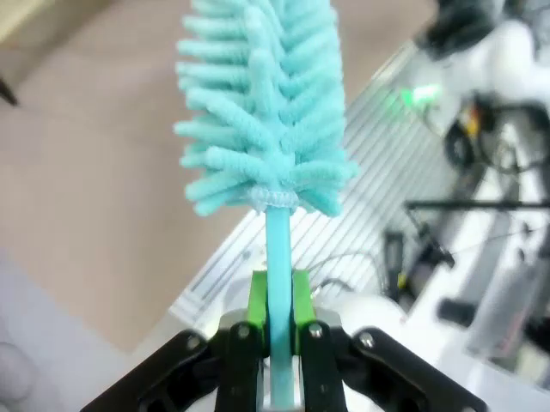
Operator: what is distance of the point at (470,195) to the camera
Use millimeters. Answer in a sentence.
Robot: Looking through the camera, the point at (470,195) is about 848 mm away.
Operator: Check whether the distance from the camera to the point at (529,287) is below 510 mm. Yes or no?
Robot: no
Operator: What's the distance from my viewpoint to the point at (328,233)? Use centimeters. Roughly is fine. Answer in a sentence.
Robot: The camera is separated from the point at (328,233) by 74 cm.
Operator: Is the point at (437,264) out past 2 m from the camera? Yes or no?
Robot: no
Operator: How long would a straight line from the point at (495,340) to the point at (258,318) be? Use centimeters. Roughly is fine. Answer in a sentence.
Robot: A straight line from the point at (495,340) to the point at (258,318) would be 94 cm long.
